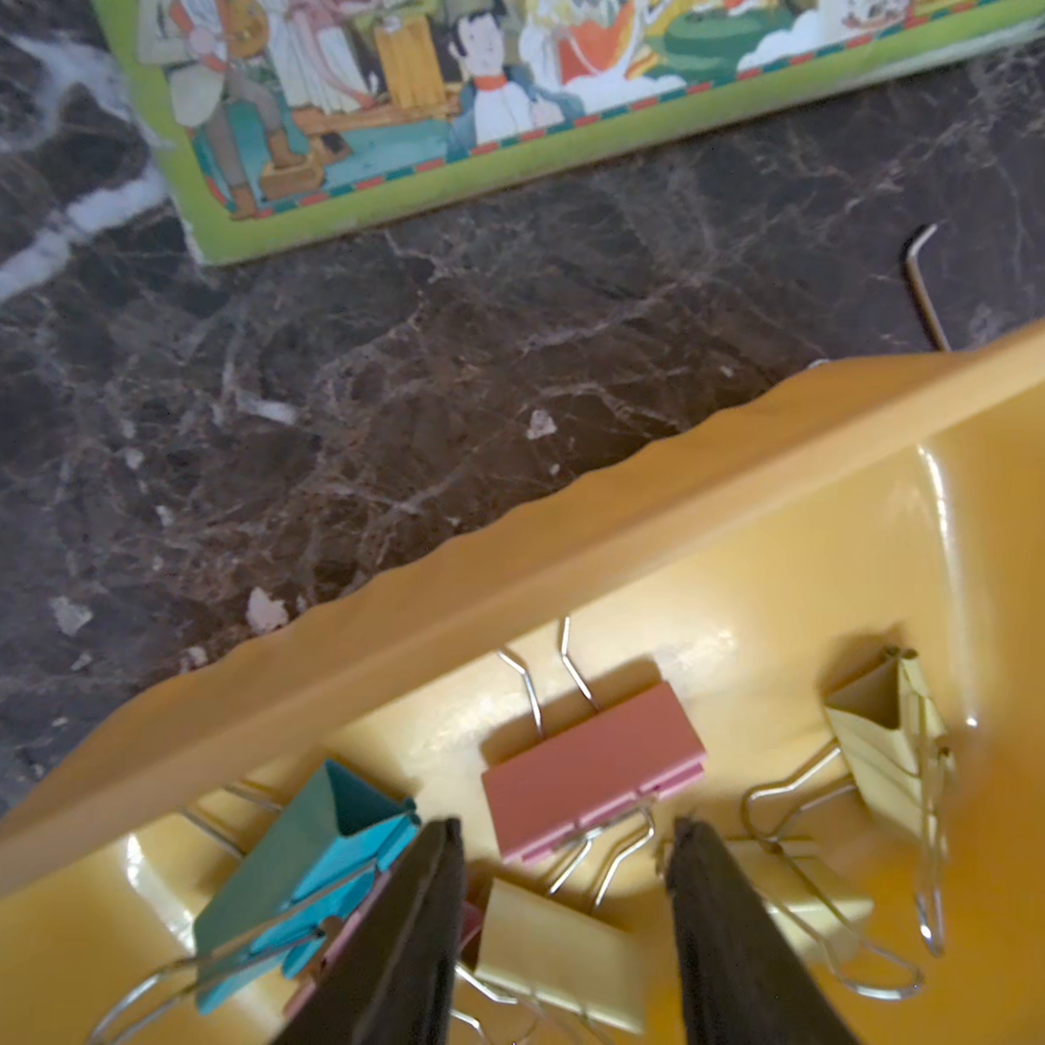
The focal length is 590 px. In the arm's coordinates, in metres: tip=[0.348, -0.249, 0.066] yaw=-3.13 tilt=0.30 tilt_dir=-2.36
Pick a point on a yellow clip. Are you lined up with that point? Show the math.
Yellow clip: pixel (556, 941)
Where the gripper would land: (524, 692)
Error right in the picture ≈ 0.005 m
Error up in the picture ≈ -0.062 m
Picture right, in the arm's axes = (cos(yaw), sin(yaw)) = (cos(-3.13), sin(-3.13)) = (-1.000, -0.012)
Picture up, in the arm's axes = (-sin(yaw), cos(yaw)) = (0.012, -1.000)
Move = error right × picture right + error up × picture up = 0.005 × (-1.000, -0.012) + (-0.062) × (0.012, -1.000) = (-0.006, 0.062) m
Target = tip + move = (0.348, -0.249) + (-0.006, 0.062) = (0.342, -0.187) m
Length of the move = √((-0.006)² + 0.062²) = 0.062 m
Lined up (within 0.02 m)? 0.062 ≥ 0.02, so no
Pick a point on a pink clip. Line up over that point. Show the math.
Pink clip: pixel (593, 769)
Where the gripper would land: (524, 692)
Error right in the picture ≈ 0.014 m
Error up in the picture ≈ -0.015 m
Picture right, in the arm's axes = (cos(yaw), sin(yaw)) = (cos(-3.13), sin(-3.13)) = (-1.000, -0.012)
Picture up, in the arm's axes = (-sin(yaw), cos(yaw)) = (0.012, -1.000)
Move = error right × picture right + error up × picture up = 0.014 × (-1.000, -0.012) + (-0.015) × (0.012, -1.000) = (-0.014, 0.015) m
Target = tip + move = (0.348, -0.249) + (-0.014, 0.015) = (0.334, -0.234) m
Length of the move = √((-0.014)² + 0.015²) = 0.021 m
Lined up before the move (within 0.02 m)? 0.021 ≥ 0.02, so no
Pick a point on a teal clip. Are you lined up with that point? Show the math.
Teal clip: pixel (303, 860)
Where the gripper would land: (524, 692)
Error right in the picture ≈ -0.049 m
Error up in the picture ≈ -0.023 m
Picture right, in the arm's axes = (cos(yaw), sin(yaw)) = (cos(-3.13), sin(-3.13)) = (-1.000, -0.012)
Picture up, in the arm's axes = (-sin(yaw), cos(yaw)) = (0.012, -1.000)
Move = error right × picture right + error up × picture up = -0.049 × (-1.000, -0.012) + (-0.023) × (0.012, -1.000) = (0.049, 0.024) m
Target = tip + move = (0.348, -0.249) + (0.049, 0.024) = (0.397, -0.225) m
Length of the move = √(0.049² + 0.024²) = 0.055 m
Lined up (within 0.02 m)? 0.055 ≥ 0.02, so no
